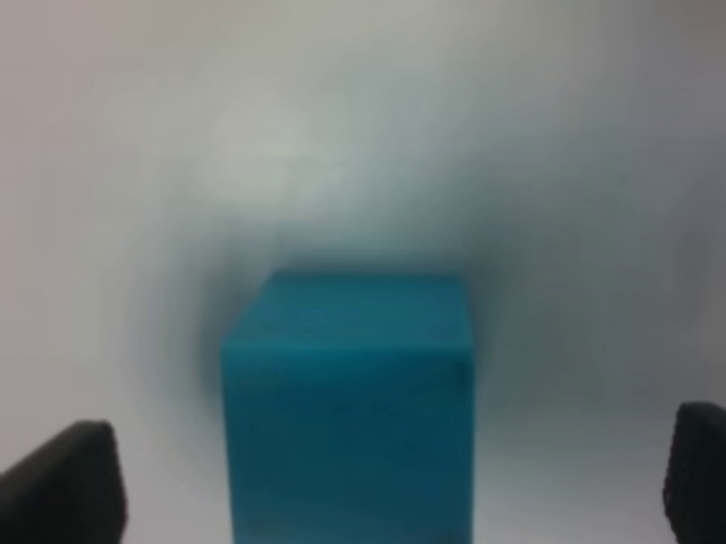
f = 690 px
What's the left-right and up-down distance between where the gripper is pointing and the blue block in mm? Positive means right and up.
-5, +20
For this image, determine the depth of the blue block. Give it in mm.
105
